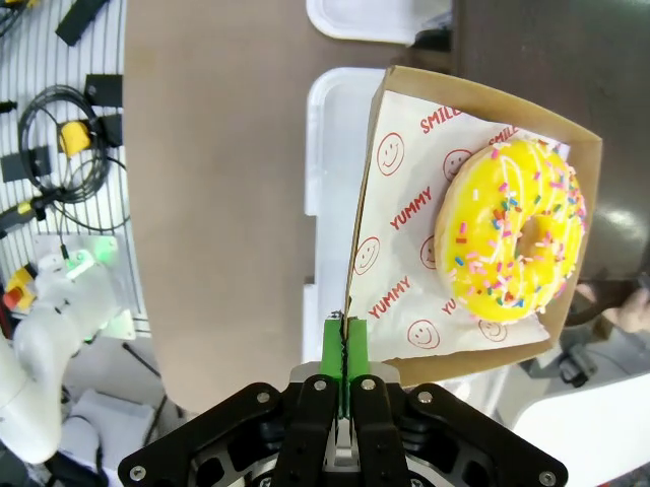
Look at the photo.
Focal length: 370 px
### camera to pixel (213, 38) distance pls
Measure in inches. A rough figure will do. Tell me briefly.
In this image, the depth of pixel (213, 38) is roughly 15 in.

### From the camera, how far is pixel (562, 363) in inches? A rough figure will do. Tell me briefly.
In this image, the depth of pixel (562, 363) is roughly 48 in.

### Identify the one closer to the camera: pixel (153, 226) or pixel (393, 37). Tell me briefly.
Of pixel (153, 226) and pixel (393, 37), the camera is closer to pixel (393, 37).

